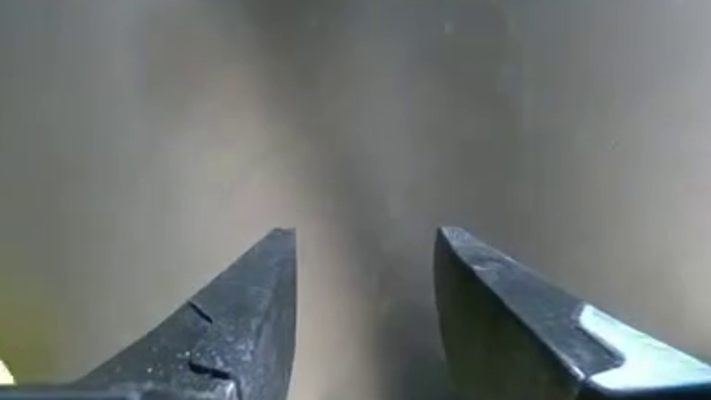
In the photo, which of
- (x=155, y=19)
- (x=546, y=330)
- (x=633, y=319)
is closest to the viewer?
(x=546, y=330)

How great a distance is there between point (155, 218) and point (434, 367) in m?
0.17

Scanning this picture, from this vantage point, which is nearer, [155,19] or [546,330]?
[546,330]

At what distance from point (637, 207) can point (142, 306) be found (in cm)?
26.2

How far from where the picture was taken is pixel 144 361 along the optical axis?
0.06 m

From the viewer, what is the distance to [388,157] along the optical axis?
0.29 meters

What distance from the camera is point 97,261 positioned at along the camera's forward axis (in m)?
0.29

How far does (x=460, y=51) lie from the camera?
0.28m

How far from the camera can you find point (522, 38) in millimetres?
281

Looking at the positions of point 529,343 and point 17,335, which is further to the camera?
point 17,335

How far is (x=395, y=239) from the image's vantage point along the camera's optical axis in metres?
0.31

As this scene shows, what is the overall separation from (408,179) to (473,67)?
0.06m

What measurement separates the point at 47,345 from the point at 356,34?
21.8 centimetres

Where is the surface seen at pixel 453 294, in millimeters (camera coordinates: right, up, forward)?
(15, -15, 95)

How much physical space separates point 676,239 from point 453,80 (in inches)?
6.33

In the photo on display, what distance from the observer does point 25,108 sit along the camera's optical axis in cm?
25.7

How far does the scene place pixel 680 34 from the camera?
11.55 inches

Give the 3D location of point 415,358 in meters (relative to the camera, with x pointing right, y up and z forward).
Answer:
(0.033, -0.087, 0.343)

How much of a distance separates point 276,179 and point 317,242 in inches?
1.57

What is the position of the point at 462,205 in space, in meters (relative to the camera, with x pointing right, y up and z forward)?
(0.054, -0.002, 0.310)

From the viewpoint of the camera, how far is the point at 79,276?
291mm

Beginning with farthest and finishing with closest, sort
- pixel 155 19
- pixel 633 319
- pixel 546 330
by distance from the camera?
1. pixel 633 319
2. pixel 155 19
3. pixel 546 330

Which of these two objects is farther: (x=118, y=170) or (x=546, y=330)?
(x=118, y=170)
